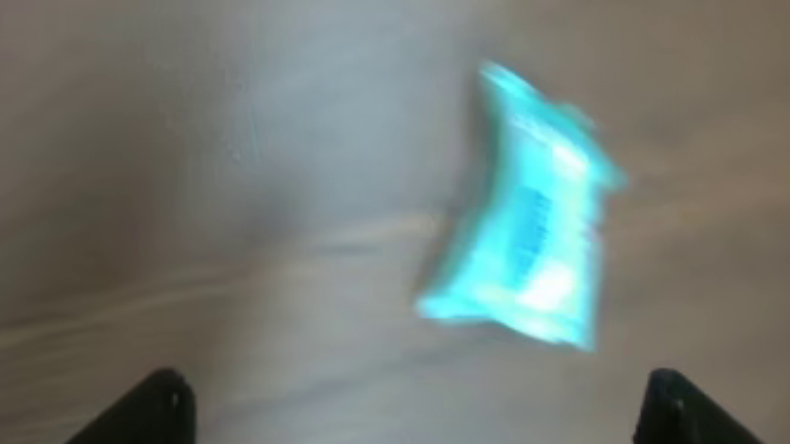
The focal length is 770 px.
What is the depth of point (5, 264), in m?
0.37
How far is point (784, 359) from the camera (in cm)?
45.5
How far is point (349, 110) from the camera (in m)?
0.40
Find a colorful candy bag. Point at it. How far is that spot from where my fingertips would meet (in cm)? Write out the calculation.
Where the fingertips would meet: pixel (396, 413), depth ≈ 9.5 cm
Colorful candy bag: pixel (520, 276), depth ≈ 38.5 cm
Forward = object depth − fingertip depth = 38.5 − 9.5 = 29.0 cm
Right of the fingertips ≈ 5.9 cm
Down from the fingertips ≈ 3.4 cm
Straight-line distance = √(forward² + right² + down²) = √(29.0² + 5.9² + 3.4²) = 29.8 cm
